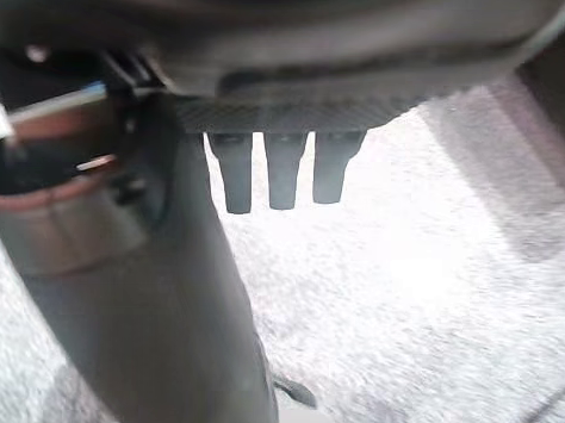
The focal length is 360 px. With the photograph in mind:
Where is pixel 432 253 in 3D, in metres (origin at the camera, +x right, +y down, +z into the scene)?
(0.195, 0.056, 0.485)

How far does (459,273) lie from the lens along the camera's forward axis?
18.98 inches

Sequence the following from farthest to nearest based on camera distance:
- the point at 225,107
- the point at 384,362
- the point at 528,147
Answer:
the point at 528,147 > the point at 384,362 > the point at 225,107

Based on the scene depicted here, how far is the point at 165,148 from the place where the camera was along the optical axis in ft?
0.173

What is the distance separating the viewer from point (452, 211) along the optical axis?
50.8 cm

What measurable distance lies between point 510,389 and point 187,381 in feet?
1.693

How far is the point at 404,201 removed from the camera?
0.503 m

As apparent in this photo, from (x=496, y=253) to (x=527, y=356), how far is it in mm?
133

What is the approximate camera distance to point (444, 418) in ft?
1.395

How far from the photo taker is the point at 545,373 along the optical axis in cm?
45.9

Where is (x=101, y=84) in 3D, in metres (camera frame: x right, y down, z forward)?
(-0.025, -0.018, 0.049)

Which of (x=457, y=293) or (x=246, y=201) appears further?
(x=457, y=293)

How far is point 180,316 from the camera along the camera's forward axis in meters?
0.059

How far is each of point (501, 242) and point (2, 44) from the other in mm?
567

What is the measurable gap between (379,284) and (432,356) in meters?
0.105

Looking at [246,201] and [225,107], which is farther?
[246,201]

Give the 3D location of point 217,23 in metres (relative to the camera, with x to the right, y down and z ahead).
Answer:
(-0.008, -0.023, 0.045)

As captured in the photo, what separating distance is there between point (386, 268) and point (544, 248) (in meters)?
0.222

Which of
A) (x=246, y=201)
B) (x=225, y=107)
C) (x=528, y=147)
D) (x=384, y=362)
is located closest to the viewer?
(x=225, y=107)

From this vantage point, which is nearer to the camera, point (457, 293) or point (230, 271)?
point (230, 271)

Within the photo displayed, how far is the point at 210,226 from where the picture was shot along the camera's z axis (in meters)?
0.061

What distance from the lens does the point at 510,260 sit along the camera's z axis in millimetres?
498

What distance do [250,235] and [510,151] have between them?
400 mm
